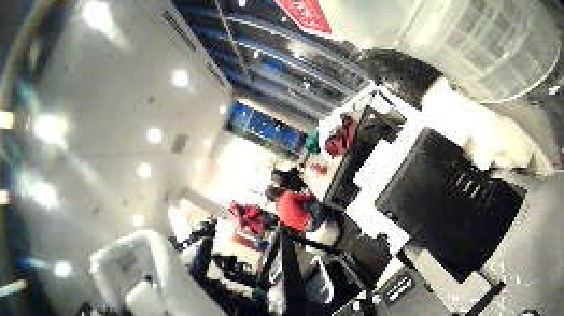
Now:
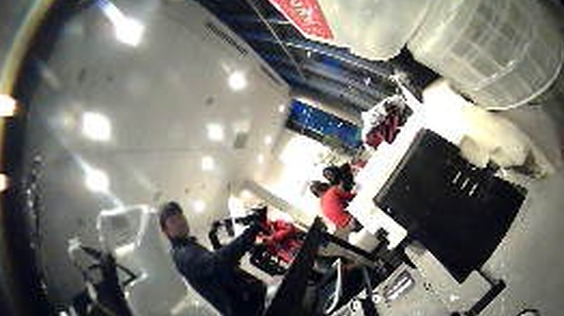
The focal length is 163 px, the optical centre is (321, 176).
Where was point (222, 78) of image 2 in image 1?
[167, 75]
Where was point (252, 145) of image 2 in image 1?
[191, 148]
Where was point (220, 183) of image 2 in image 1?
[158, 192]
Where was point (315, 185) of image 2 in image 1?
[270, 190]
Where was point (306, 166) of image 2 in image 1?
[246, 171]
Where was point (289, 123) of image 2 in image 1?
[228, 125]
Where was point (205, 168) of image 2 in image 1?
[142, 175]
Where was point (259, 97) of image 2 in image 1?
[201, 97]
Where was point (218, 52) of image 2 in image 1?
[167, 47]
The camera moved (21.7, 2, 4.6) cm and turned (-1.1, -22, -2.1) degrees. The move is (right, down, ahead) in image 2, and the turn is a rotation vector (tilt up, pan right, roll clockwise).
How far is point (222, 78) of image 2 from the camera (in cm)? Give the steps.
In image 1: (167, 75)
Lens distortion: too large to triangulate
Depth: about 326.7 cm
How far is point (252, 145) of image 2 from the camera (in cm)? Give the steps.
In image 1: (191, 148)
Lens distortion: too large to triangulate
Depth: about 565.5 cm
